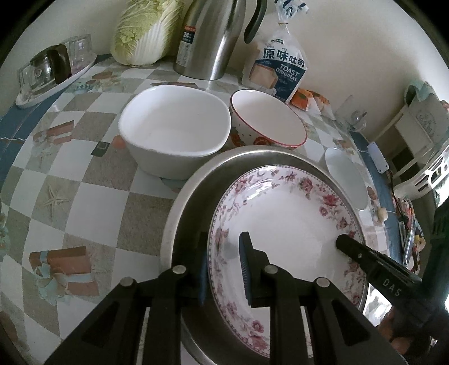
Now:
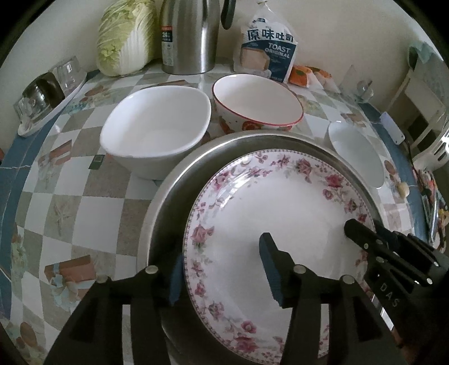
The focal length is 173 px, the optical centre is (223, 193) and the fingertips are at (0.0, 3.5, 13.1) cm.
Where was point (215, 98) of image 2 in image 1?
[233, 109]
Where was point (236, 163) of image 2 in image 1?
[254, 173]
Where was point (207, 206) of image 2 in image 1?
[226, 209]
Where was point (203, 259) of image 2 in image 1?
[220, 259]
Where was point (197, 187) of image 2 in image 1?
[213, 190]
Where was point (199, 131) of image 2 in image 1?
[220, 139]
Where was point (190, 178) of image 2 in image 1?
[210, 181]
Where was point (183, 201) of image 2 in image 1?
[201, 202]
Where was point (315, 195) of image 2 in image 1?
[312, 210]
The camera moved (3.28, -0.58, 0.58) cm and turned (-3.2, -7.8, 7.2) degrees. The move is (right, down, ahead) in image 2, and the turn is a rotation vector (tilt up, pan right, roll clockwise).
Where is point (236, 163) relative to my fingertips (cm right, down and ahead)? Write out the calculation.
Same point in image 1: (254, 173)
Lens distortion: small
Corrected for the turn = (254, 173) rotated by (3.2, 7.8, -7.2) degrees = (276, 157)
Parallax in x = 276 - 236 = 40 px
Pixels from centre = 276 - 223 = 53 px
Depth = (focal length * move right - pixels from centre * move ahead) / parallax = (173 * 3.28 - 53 * 0.58) / 40 = (567.44 - 30.74) / 40 = 536.7 / 40 = 13.4 cm
Right of the camera = (x - centre x) * depth / focal length = (236 - 223) * 13.4 / 173 = 1.0 cm
Down from the camera = (y - centre y) * depth / focal length = (163 - 193) * 13.4 / 173 = -2.3 cm
From the fingertips = (right, down, depth) - fingertips = (1.0, -2.3, 13.4) - (0.0, 3.5, 13.1) = (1.0, -5.8, 0.3) cm
Between the fingers? no
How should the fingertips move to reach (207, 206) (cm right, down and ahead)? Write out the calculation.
Same point in image 1: (226, 209)
Lens distortion: small
Corrected for the turn = (226, 209) rotated by (3.2, 7.8, -7.2) degrees = (251, 197)
Parallax in x = 251 - 207 = 44 px
Pixels from centre = 251 - 223 = 28 px
Depth = (focal length * move right - pixels from centre * move ahead) / parallax = (173 * 3.28 - 28 * 0.58) / 44 = (567.44 - 16.24) / 44 = 551.2 / 44 = 12.5 cm
Right of the camera = (x - centre x) * depth / focal length = (207 - 223) * 12.5 / 173 = -1.2 cm
Down from the camera = (y - centre y) * depth / focal length = (206 - 193) * 12.5 / 173 = 0.9 cm
From the fingertips = (right, down, depth) - fingertips = (-1.2, 0.9, 12.5) - (0.0, 3.5, 13.1) = (-1.2, -2.6, -0.6) cm
Between the fingers? no
